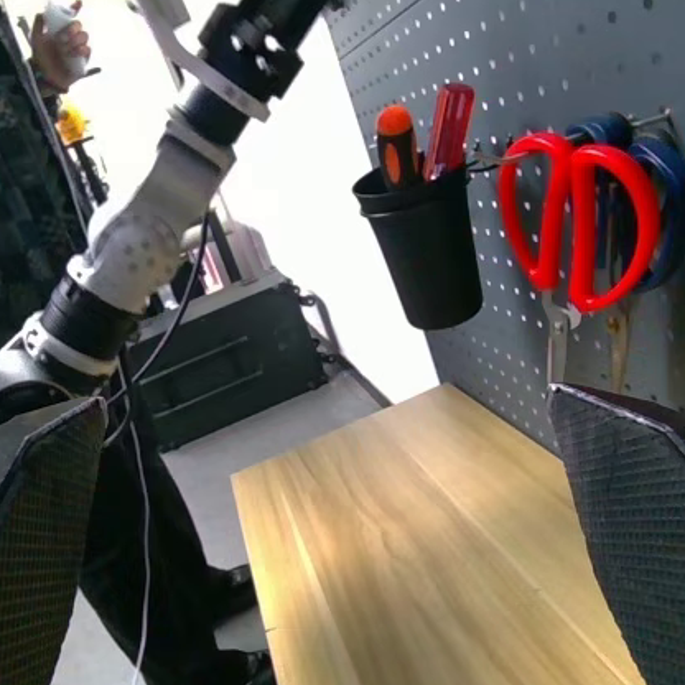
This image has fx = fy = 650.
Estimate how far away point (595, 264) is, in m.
0.346
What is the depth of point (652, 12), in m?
0.300
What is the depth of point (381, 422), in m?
0.764
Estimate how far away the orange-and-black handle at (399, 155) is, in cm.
42.6
